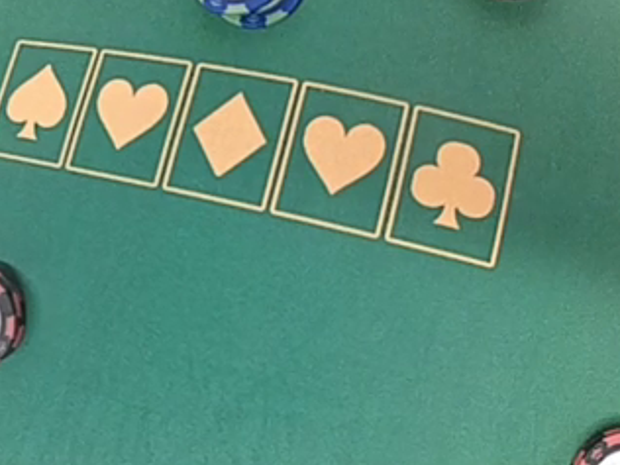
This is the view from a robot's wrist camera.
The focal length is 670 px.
[request] Along the viewing direction, how far away is the spot at column 132, row 65 in cm?
[reply] 27.3
[request] Along the viewing direction, how far away is the spot at column 365, row 303 in cm?
[reply] 25.0
[request] Along the viewing direction, how far away is the spot at column 438, row 193 in cm?
[reply] 25.4
[request] Along the viewing direction, how far away is the spot at column 471, row 63 in cm?
[reply] 26.0
[request] Along the viewing direction, how far away is the spot at column 330, row 377 in cm?
[reply] 24.7
[request] Along the viewing direction, how far away is the spot at column 36, row 414 in cm?
[reply] 25.4
[request] What depth would a depth sensor at the camera report for the spot at column 22, row 95 in cm?
[reply] 27.7
[request] Straight-line distance, the spot at column 22, row 95 to the spot at column 438, row 193 in cm?
[reply] 18.5
